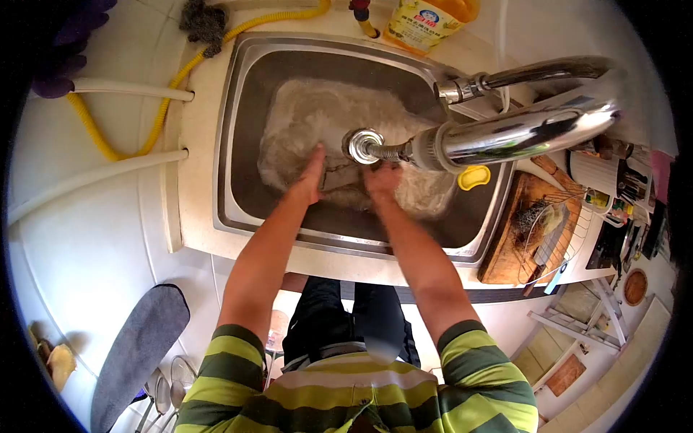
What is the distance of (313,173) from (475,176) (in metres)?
0.37

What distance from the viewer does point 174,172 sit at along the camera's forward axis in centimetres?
38.4

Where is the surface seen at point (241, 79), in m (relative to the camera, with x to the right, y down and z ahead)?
(-0.214, -0.268, 0.347)

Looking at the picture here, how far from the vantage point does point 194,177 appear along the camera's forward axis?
39.8 centimetres

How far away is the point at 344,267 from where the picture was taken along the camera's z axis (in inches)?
19.62

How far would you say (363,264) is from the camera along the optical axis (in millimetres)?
494

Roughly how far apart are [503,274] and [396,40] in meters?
0.63

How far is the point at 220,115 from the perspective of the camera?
352 millimetres

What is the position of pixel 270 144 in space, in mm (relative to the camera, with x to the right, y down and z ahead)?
(-212, -186, 558)

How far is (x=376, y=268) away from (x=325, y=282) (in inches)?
10.50

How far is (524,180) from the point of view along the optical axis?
1.319ft

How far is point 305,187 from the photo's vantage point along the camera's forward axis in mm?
443

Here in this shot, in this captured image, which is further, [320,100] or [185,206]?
[320,100]

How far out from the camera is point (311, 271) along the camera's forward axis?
50.7 cm

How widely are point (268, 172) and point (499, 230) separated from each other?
0.63m

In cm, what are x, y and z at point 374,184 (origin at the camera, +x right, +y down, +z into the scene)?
(5.8, -6.2, 48.7)

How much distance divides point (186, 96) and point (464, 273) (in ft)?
2.60

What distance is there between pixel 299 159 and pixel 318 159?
15.9 centimetres

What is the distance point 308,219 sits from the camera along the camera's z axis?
58.0 cm
